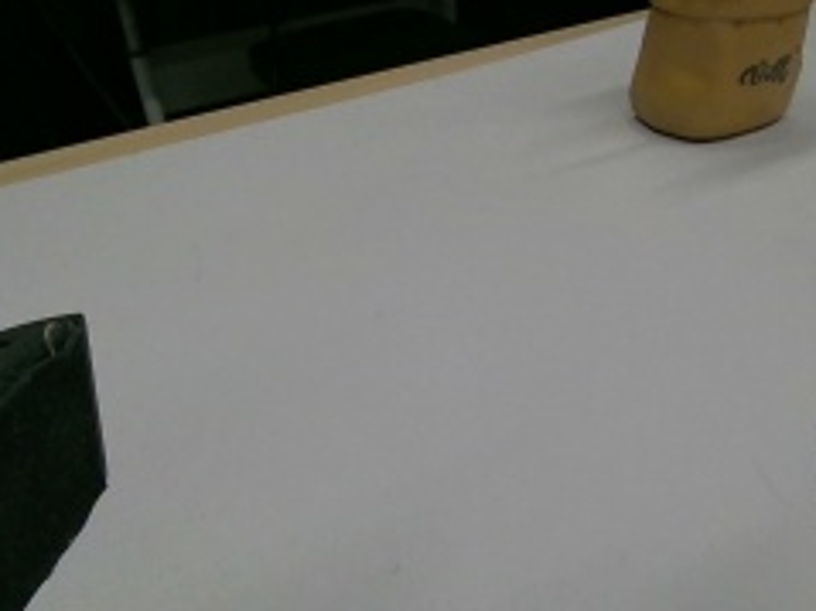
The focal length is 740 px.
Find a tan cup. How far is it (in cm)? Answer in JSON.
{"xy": [718, 63], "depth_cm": 35.7}
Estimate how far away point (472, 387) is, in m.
0.242
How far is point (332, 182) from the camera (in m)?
0.379
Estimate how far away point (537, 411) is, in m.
0.231
